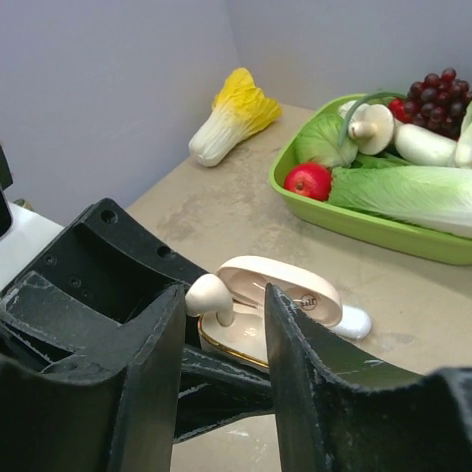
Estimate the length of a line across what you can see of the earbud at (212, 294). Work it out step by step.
Actual size ≈ 1.5 cm
Endpoints: (208, 312), (218, 277)
Apparent size = √((218 - 208)² + (312 - 277)²) = 36 px
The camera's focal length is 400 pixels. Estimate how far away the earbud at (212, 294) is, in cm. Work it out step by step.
Distance = focal length × actual size / apparent size = 400 × 1.5 / 36 = 16.7 cm
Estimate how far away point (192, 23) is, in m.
0.78
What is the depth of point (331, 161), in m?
0.61
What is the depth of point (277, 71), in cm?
84.7
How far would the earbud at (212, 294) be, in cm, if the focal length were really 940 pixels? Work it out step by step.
Distance = focal length × actual size / apparent size = 940 × 1.5 / 36 = 39.2 cm
